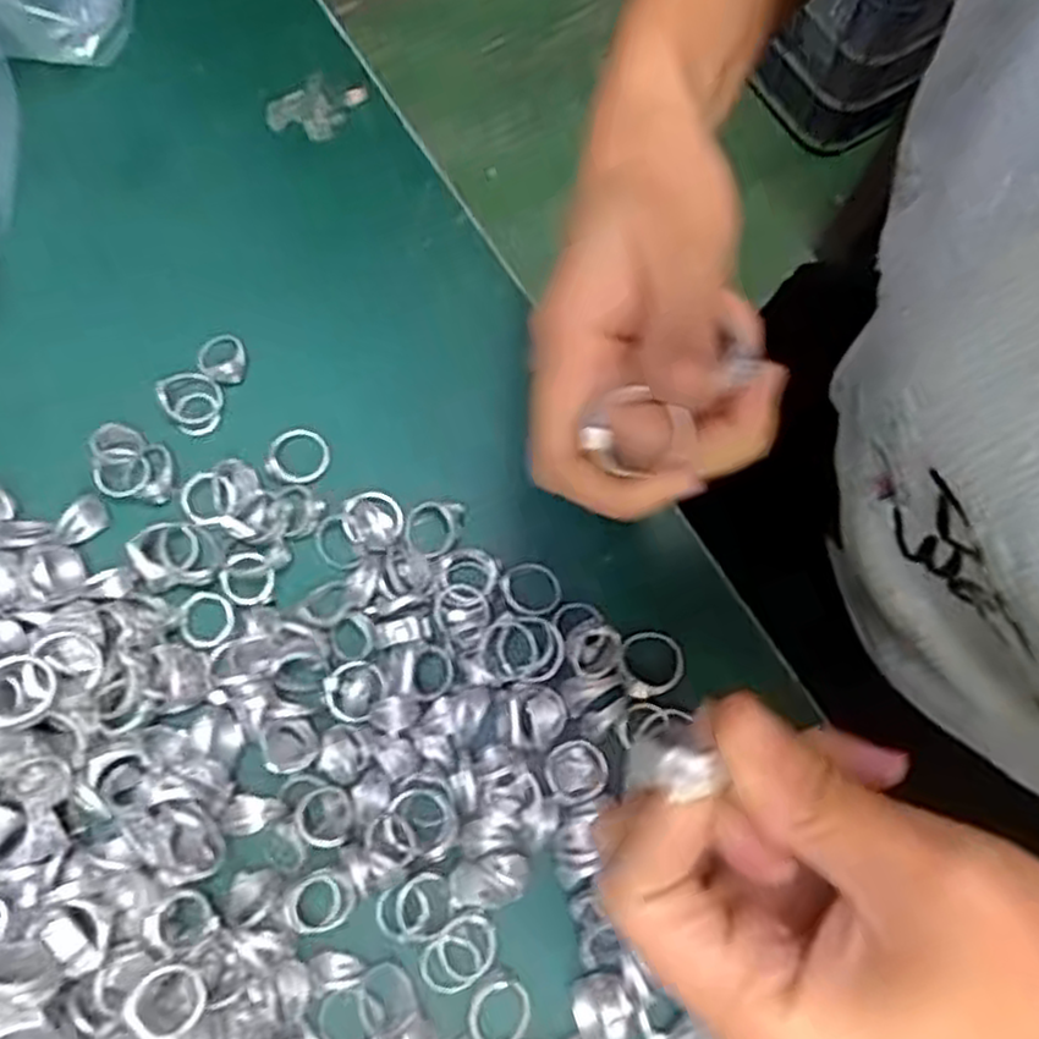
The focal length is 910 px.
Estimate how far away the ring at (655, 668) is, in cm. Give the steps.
Opposite edges: (652, 630), (652, 698)
Actual size ~ 2.7 cm
Apparent size = 698 - 630 = 68 px
Distance from the camera = focal length * actual size / apparent size = 910 * 2.7 / 68 = 36.1 cm
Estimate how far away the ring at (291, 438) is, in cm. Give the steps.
Opposite edges: (265, 459), (331, 459)
Actual size ~ 2.7 cm
Apparent size = 331 - 265 = 66 px
Distance from the camera = focal length * actual size / apparent size = 910 * 2.7 / 66 = 37.2 cm
